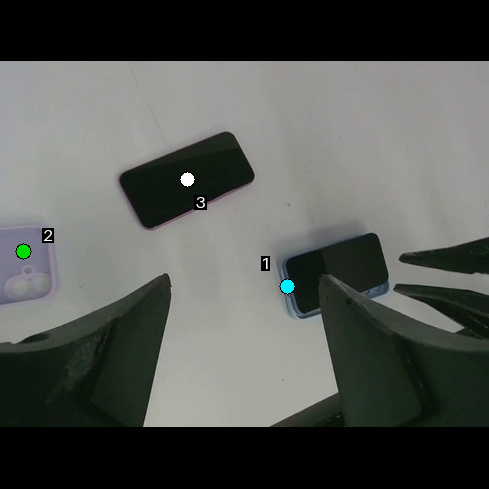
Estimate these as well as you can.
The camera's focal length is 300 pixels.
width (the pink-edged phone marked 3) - 2.7in
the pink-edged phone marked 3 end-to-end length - 5.8in
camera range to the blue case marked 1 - 14.3in
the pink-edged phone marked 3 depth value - 13.6in
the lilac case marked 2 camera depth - 11.4in
